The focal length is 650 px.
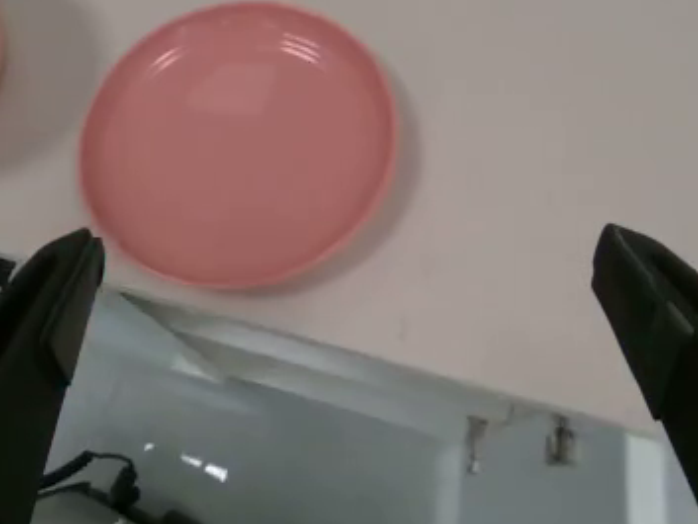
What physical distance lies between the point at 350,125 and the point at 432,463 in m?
0.79

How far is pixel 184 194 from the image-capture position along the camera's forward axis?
0.36 metres

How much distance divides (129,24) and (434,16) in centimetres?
19.2

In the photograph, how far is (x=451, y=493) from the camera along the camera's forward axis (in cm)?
101.7

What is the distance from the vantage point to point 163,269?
0.34m

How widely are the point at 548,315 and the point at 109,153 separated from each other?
0.26 meters

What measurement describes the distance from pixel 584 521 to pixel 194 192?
279 mm

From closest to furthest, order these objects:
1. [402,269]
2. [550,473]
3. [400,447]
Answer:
[402,269] < [550,473] < [400,447]

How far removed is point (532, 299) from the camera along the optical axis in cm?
32.9

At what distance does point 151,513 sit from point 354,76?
932 millimetres

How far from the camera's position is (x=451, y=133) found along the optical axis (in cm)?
36.1

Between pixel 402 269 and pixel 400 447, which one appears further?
pixel 400 447

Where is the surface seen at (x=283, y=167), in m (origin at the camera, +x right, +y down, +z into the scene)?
(-0.039, -0.053, 0.360)

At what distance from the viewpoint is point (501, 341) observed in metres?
0.32

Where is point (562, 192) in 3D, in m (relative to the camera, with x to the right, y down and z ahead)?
(0.110, -0.036, 0.346)

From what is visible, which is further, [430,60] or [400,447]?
[400,447]

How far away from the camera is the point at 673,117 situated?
35.5 cm

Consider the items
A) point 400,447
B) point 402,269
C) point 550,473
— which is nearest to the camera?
point 402,269

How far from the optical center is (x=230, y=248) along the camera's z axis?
1.135 ft

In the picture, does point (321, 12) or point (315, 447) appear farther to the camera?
point (315, 447)

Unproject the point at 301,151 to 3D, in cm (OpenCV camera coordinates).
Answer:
(-2.9, -6.2, 36.2)

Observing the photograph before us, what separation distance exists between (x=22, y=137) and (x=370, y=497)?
825 mm

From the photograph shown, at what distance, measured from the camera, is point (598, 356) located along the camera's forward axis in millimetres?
318
